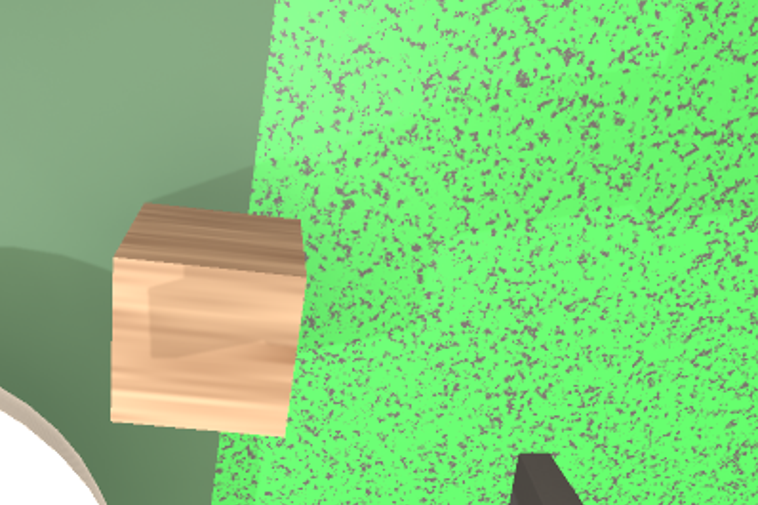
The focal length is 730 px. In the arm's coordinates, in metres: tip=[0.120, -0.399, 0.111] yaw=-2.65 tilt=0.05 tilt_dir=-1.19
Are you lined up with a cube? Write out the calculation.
Cube: pixel (206, 319)
Going straight down, the gripper lands at: (234, 367)
Offset right in the picture ~ -0.005 m
Offset up in the picture ~ 0.012 m
Picture right, in the arm's axes = (cos(yaw), sin(yaw)) = (cos(-2.65), sin(-2.65)) = (-0.882, -0.472)
Picture up, in the arm's axes = (-sin(yaw), cos(yaw)) = (0.472, -0.882)
Move = offset right * picture right + offset up * picture up = -0.005 * (-0.882, -0.472) + 0.012 * (0.472, -0.882) = (0.010, -0.008) m
New position = tip + move = (0.120, -0.399) + (0.010, -0.008) = (0.130, -0.407) m
Length of the move = sqrt(0.010**2 + (-0.008)**2) = 0.013 m
Lined up (within 0.02 m)? 0.013 < 0.02, so yes
